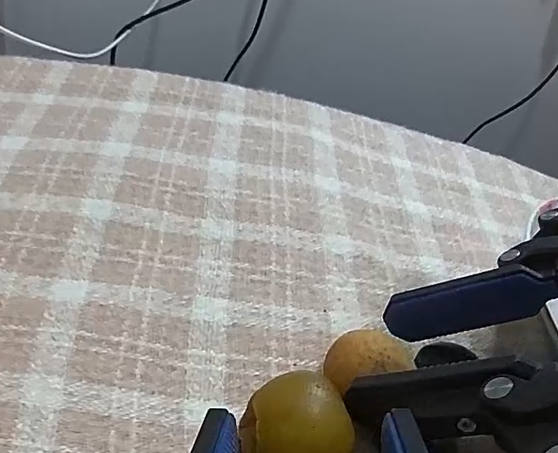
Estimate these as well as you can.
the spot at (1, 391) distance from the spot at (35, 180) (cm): 9.2
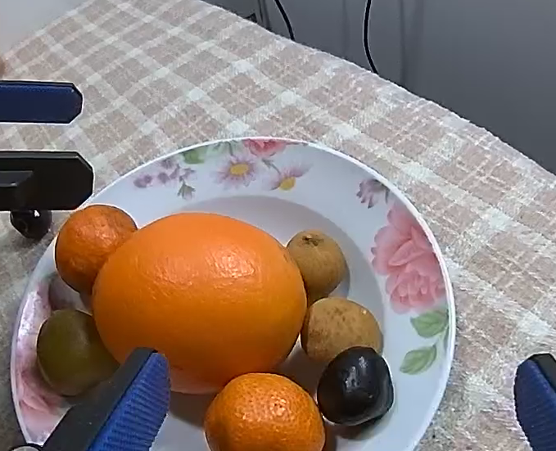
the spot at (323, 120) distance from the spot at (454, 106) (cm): 24.9
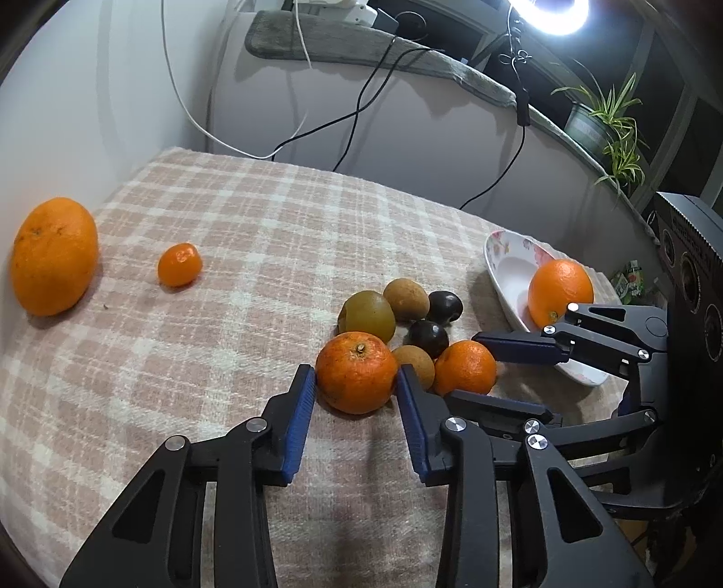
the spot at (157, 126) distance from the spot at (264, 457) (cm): 35.1
